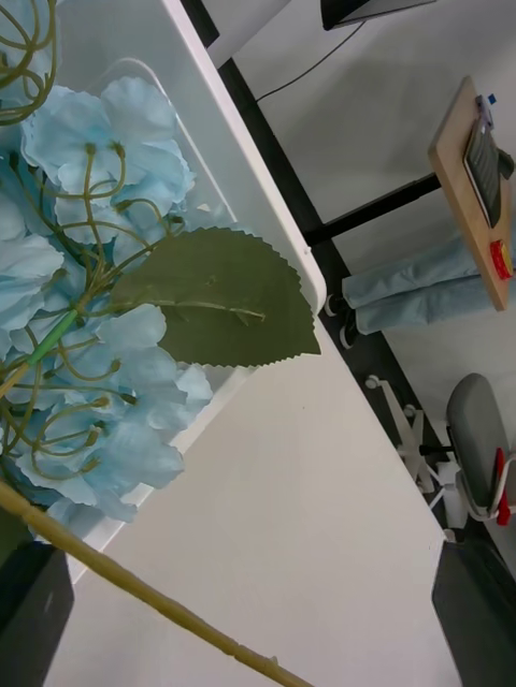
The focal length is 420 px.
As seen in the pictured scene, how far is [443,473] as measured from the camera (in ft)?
7.81

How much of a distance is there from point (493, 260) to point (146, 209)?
0.97 meters

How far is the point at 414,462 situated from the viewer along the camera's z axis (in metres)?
1.92

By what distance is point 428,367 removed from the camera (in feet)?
7.37

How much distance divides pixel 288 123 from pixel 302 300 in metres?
1.84

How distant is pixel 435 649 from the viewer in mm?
510

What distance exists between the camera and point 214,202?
0.829 ft

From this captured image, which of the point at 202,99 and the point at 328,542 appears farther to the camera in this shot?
the point at 328,542

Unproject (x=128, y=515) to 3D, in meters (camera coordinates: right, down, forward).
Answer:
(-0.059, 0.080, 0.194)

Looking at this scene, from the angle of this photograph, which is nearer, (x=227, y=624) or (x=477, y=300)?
(x=227, y=624)

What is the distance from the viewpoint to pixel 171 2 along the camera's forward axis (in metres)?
0.21

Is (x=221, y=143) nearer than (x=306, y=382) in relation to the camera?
Yes

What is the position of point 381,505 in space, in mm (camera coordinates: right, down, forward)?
(147, 189, 491)

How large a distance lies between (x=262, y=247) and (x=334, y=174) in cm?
180.7

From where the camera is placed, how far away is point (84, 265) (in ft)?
0.66

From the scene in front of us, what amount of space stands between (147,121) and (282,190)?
68.88 inches

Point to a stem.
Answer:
(130,585)

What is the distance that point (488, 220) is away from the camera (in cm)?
96.8
